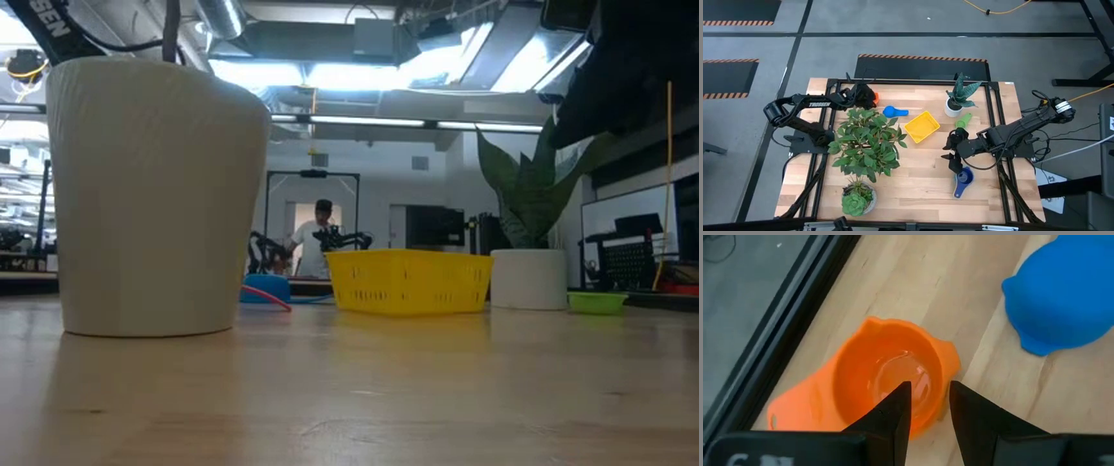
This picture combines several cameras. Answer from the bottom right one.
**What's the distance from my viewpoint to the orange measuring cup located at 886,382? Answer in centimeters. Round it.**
About 15 cm

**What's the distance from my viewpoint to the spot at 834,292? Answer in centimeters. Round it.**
About 19 cm

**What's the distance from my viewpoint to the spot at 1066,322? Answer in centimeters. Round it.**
About 11 cm

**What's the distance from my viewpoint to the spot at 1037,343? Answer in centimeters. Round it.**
About 13 cm

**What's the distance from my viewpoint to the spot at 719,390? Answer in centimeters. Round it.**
About 139 cm

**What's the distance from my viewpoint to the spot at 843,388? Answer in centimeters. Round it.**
About 14 cm

